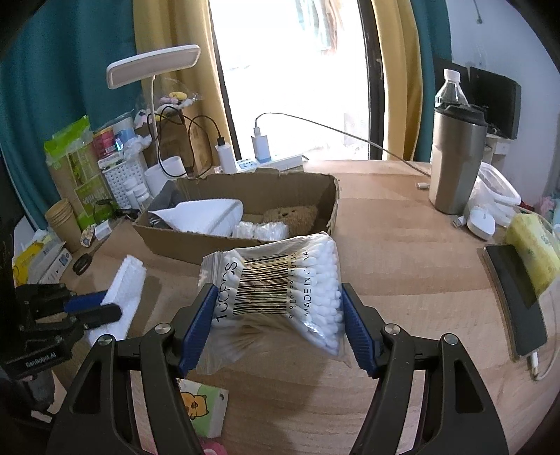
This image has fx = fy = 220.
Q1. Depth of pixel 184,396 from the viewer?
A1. about 12.0 centimeters

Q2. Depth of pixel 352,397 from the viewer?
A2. about 12.5 centimeters

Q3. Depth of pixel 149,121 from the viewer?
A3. about 42.4 centimeters

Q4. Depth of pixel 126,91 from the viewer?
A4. about 45.9 centimeters

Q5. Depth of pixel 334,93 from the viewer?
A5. about 141.1 centimeters

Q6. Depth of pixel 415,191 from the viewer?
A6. about 32.3 centimeters

